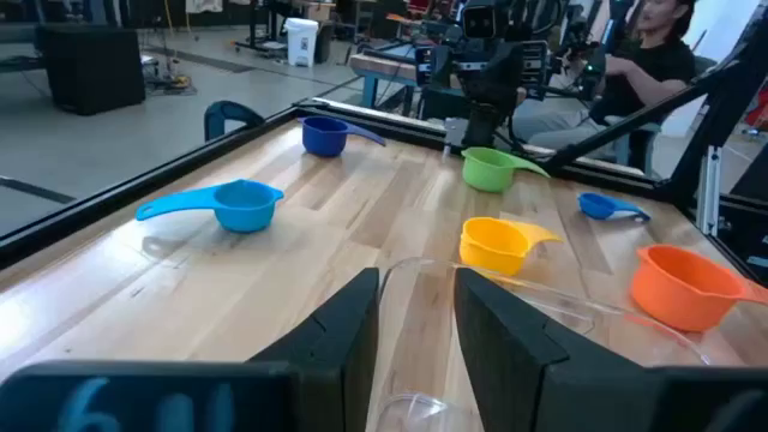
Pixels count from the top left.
Should the TCP slide left or right to align with the light blue cup seen at [241, 199]?
left
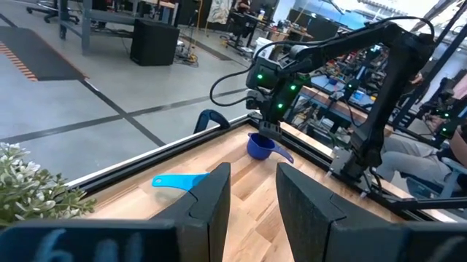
Should the TCP slide left or right to align with the leafy green plant seen at [36, 196]?
left
